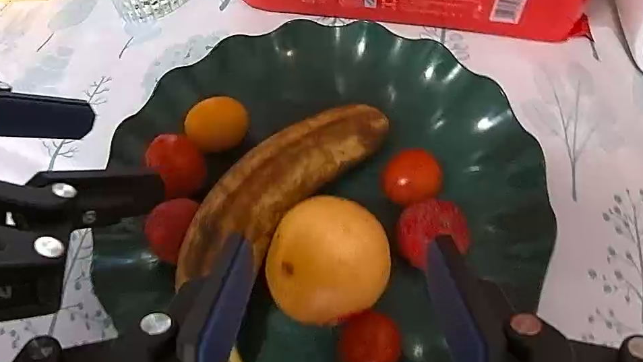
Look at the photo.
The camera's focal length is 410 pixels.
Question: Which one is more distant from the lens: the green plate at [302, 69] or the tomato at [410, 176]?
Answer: The green plate.

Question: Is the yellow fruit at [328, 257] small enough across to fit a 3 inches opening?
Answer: Yep.

